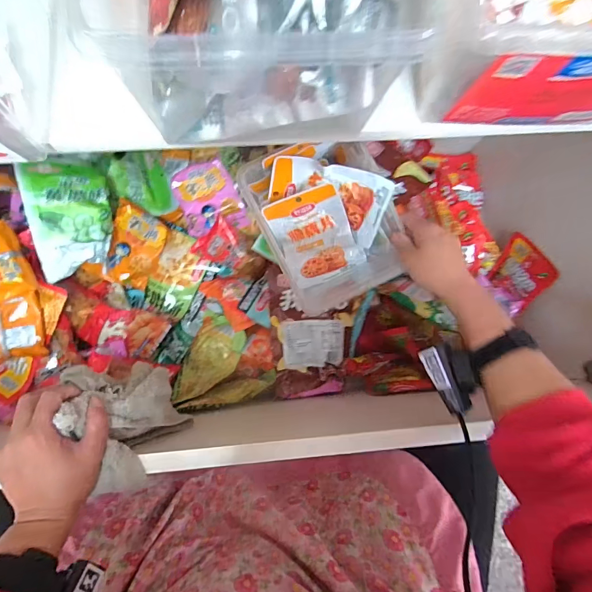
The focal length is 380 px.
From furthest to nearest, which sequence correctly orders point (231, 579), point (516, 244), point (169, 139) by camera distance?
point (516, 244), point (231, 579), point (169, 139)

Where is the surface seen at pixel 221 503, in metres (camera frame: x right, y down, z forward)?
(-0.103, 0.289, 0.536)

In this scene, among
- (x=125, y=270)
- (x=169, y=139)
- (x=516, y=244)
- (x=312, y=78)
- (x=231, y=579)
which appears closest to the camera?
(x=312, y=78)

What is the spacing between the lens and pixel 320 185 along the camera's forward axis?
1.529 feet

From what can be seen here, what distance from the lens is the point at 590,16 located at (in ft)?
0.878

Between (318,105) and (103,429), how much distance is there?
34.5cm

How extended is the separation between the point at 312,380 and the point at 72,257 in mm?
479

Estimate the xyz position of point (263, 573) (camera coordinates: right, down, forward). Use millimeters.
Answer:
(-34, 293, 406)

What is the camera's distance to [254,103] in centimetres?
28.9

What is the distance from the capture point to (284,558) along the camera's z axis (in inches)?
16.59

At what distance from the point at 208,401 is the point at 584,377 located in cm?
63.2

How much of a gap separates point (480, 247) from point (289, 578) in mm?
767

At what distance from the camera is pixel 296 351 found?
2.376 feet

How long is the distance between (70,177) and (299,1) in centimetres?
56.6

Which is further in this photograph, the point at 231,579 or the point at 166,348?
the point at 166,348

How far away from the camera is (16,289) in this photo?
2.044 ft

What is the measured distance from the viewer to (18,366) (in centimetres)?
66.2

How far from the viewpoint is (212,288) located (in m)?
0.787

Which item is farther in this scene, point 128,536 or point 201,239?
point 201,239

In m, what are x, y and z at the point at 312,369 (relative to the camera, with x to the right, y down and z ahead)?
(0.031, 0.139, 0.727)

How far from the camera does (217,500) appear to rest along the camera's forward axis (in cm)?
53.7

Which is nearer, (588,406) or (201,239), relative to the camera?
(588,406)

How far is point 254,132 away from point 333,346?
499 mm
